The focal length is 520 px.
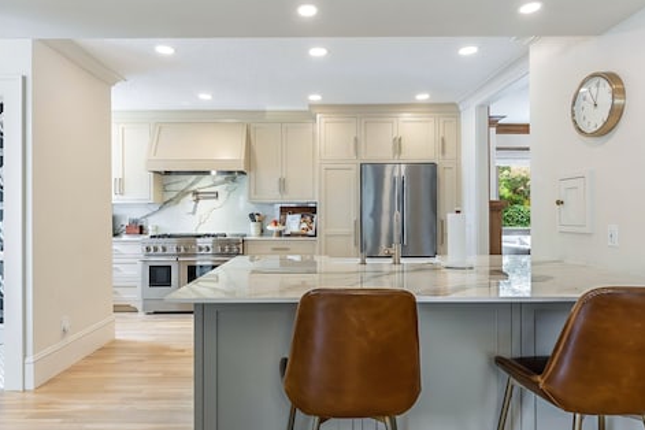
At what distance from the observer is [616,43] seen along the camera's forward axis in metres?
2.61

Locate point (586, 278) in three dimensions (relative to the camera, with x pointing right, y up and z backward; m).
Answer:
(1.13, -0.27, -2.25)

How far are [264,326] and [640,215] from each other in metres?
1.80

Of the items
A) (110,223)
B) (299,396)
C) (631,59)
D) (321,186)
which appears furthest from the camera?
(321,186)

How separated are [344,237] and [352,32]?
3339 millimetres

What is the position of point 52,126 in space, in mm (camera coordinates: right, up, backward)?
(-1868, 611, -3502)

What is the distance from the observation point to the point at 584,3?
7.65 ft

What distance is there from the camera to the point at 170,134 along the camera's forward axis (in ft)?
19.5

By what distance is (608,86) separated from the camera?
8.59ft

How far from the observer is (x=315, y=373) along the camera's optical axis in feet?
5.36

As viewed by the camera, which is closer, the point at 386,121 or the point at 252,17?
the point at 252,17

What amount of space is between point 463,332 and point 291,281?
2.46 ft

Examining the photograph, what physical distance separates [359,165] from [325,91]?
0.97 m

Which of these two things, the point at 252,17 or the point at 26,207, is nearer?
the point at 252,17

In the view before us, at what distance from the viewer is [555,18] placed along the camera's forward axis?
2.48 meters

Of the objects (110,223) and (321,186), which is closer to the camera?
(110,223)

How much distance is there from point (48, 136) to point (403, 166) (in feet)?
11.6

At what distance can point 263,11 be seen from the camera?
2.33 meters

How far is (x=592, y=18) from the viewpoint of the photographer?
8.23 feet

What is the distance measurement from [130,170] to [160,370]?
3.04 m

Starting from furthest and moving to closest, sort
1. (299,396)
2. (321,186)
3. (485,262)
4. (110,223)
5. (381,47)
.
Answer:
1. (321,186)
2. (110,223)
3. (381,47)
4. (485,262)
5. (299,396)

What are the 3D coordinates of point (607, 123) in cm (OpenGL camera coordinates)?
(141, 45, -262)

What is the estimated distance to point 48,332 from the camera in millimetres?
3438
